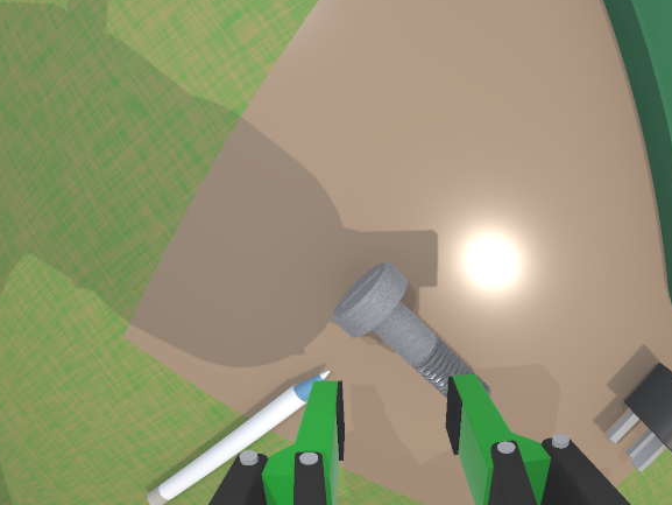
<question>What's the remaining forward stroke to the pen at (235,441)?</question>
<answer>About 35mm along the axis.</answer>
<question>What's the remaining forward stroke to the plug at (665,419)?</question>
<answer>About 7mm along the axis.</answer>
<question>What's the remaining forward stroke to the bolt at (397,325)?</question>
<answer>About 20mm along the axis.</answer>
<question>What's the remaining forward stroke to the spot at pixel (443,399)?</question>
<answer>About 44mm along the axis.</answer>
